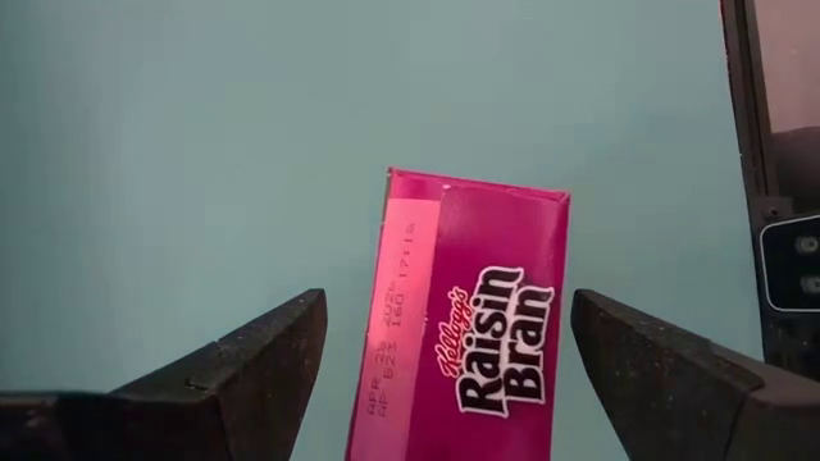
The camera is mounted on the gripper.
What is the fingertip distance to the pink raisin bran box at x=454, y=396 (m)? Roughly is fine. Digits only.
0.03
